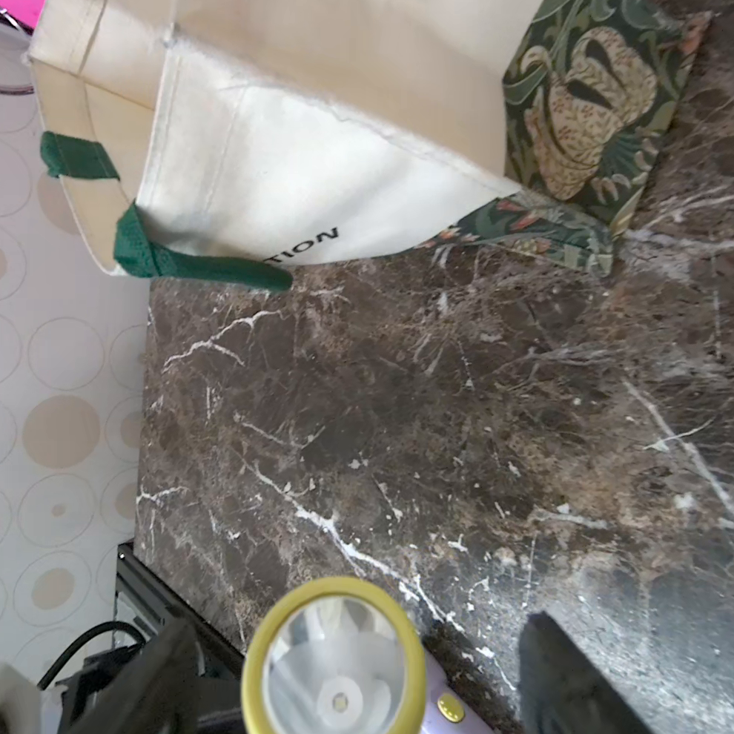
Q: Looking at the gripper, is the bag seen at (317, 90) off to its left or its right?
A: I'd say left.
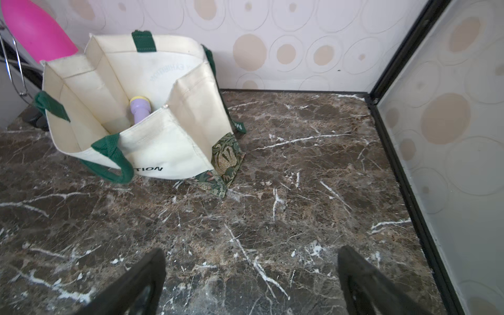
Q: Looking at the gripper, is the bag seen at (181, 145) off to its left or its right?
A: I'd say left.
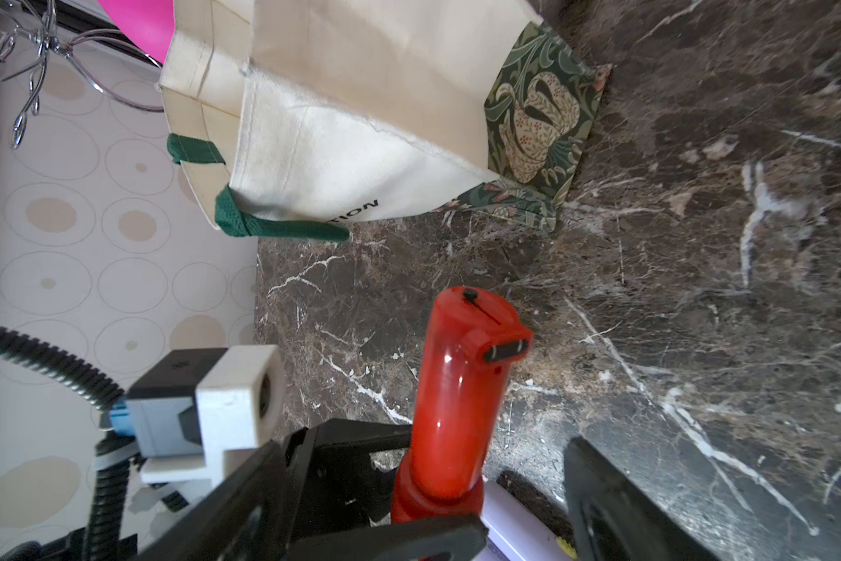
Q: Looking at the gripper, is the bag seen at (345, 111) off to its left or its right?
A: I'd say left.
